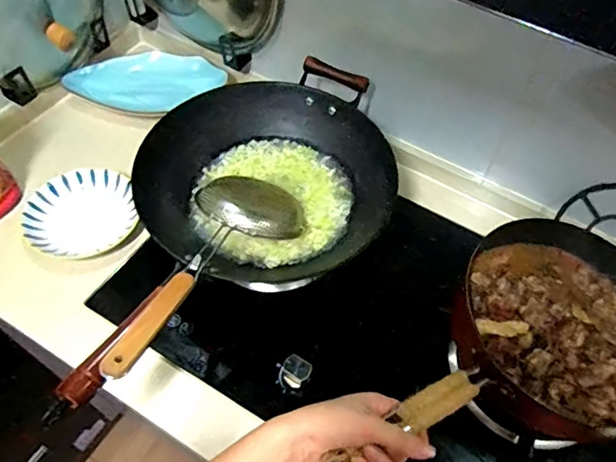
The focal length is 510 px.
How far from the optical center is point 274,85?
81.5cm

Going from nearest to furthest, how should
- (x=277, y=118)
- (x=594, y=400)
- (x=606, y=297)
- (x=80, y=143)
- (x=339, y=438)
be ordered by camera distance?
(x=339, y=438) < (x=594, y=400) < (x=606, y=297) < (x=277, y=118) < (x=80, y=143)

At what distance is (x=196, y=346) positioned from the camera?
724 mm

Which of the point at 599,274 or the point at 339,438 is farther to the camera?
the point at 599,274

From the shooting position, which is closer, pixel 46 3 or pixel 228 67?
pixel 46 3

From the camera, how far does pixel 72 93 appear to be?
38.91 inches

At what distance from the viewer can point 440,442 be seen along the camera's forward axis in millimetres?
651

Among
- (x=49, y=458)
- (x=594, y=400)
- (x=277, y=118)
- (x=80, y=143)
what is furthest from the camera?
(x=49, y=458)

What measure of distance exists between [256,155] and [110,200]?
0.257 meters

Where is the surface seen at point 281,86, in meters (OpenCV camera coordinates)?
(-0.041, -0.230, 0.814)

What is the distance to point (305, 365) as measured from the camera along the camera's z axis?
668mm

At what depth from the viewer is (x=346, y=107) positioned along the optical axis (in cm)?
80.5

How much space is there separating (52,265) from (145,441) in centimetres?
85.5

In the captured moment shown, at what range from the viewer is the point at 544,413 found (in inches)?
25.34

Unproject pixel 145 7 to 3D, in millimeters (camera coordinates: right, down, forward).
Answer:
(-321, -445, 1036)

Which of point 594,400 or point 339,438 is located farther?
point 594,400

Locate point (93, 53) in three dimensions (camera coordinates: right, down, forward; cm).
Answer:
(-41.6, -34.6, 102.4)

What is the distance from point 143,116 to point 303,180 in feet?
1.308

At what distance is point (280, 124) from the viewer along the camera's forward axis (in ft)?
2.737

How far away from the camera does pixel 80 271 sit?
78.8 cm

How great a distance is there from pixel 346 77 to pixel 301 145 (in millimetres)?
132

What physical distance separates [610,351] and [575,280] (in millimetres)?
118

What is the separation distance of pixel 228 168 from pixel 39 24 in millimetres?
419
